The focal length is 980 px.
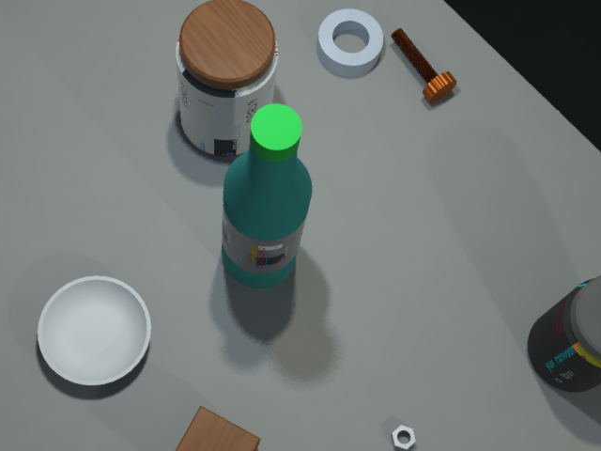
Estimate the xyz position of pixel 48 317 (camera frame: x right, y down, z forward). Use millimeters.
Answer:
(-192, 70, 741)

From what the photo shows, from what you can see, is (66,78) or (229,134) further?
(66,78)

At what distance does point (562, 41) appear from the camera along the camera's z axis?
1600mm

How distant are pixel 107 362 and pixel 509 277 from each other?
0.33 meters

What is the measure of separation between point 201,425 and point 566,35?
3.728 feet

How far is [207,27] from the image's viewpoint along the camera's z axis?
709mm

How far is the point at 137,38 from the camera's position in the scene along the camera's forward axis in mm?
847

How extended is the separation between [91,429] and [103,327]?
78 mm

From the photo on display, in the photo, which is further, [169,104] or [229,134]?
[169,104]

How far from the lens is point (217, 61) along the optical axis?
700 mm

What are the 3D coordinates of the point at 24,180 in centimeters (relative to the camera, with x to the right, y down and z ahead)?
(-22.5, -3.6, 79.4)

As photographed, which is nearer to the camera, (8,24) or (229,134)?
(229,134)

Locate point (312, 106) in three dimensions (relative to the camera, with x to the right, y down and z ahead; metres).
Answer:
(0.010, -0.101, 0.839)

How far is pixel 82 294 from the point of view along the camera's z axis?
755mm

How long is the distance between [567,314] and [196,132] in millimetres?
316

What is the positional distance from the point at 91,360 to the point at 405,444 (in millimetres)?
246

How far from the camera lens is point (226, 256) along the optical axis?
752 millimetres

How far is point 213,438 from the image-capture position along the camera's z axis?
68.8 centimetres

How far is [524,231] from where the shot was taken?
81.5 cm

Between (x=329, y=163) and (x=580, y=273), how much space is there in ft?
0.74

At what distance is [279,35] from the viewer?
2.822ft
